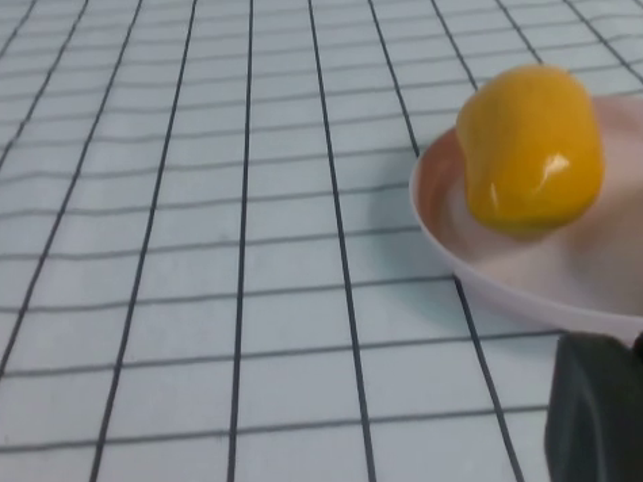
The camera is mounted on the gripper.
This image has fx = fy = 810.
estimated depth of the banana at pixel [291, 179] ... No banana in view
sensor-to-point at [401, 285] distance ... 14 inches
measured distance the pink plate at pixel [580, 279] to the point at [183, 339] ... 7 inches
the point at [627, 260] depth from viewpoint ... 14 inches
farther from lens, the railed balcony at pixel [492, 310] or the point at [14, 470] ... Not visible
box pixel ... Not found
